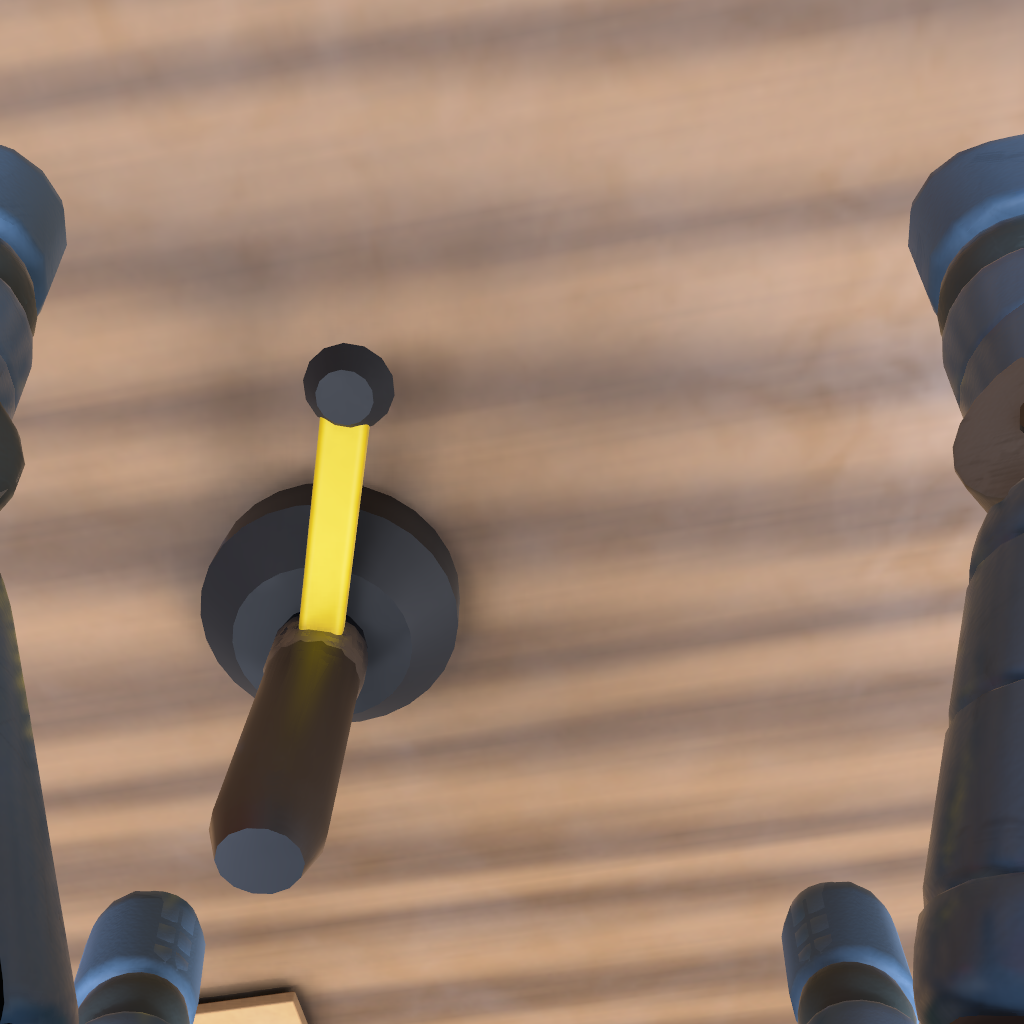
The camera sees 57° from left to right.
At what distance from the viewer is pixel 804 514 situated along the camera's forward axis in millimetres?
339

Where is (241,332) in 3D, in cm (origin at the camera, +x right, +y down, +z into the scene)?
(-8.8, -5.8, 30.7)

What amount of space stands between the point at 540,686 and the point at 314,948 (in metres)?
0.176

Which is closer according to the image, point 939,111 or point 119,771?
point 939,111

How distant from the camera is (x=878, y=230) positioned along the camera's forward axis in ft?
0.973

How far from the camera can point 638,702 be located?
0.374 meters

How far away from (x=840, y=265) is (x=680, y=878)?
26.8cm

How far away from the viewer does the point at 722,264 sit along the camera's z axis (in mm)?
300

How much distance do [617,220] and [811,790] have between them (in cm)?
24.9

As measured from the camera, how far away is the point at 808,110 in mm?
281

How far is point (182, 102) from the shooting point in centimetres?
27.7

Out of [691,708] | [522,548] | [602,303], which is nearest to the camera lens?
[602,303]

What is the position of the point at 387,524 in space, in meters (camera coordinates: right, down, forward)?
(-0.042, 0.004, 0.314)

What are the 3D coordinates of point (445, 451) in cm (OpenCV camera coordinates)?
(-2.3, -2.1, 32.6)

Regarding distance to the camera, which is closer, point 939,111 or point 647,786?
point 939,111

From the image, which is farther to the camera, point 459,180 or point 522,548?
point 522,548

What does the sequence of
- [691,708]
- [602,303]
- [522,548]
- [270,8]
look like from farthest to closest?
[691,708] > [522,548] > [602,303] > [270,8]

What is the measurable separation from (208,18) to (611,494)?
7.59 inches

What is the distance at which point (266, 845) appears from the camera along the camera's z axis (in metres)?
0.229

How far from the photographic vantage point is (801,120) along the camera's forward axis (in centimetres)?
28.2

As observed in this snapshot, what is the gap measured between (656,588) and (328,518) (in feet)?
0.435

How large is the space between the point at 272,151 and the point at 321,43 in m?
0.034

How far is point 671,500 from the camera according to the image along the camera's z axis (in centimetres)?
33.6
